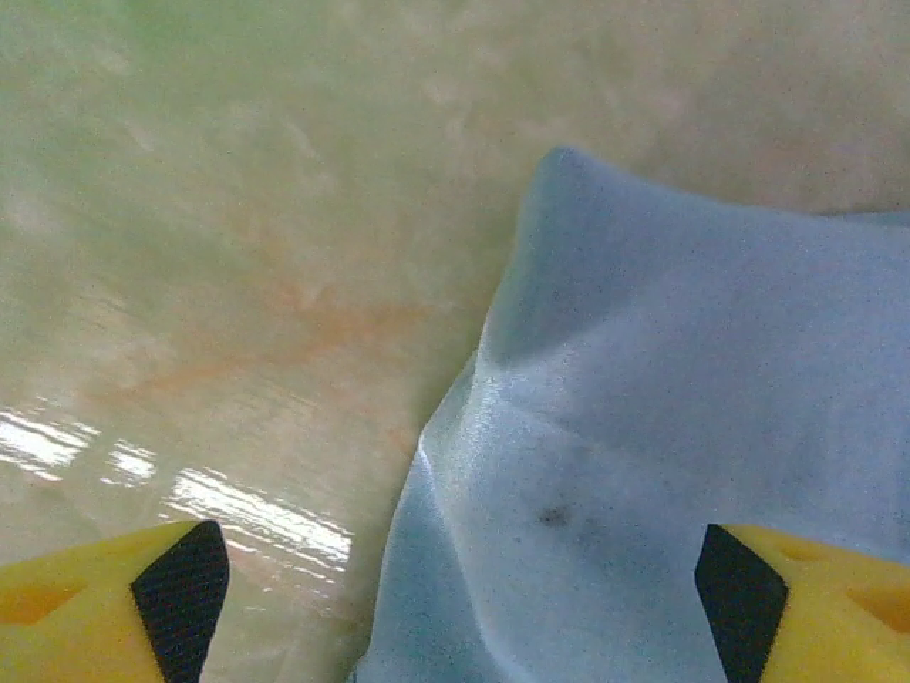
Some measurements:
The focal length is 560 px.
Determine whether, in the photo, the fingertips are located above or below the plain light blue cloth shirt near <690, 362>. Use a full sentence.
The fingertips appear below the plain light blue cloth shirt near <690, 362> in the photo.
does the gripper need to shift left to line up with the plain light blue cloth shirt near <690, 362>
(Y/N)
N
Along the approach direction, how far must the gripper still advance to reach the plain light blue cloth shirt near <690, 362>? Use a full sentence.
The axial distance from the jaws to the plain light blue cloth shirt near <690, 362> is 6.6 cm.
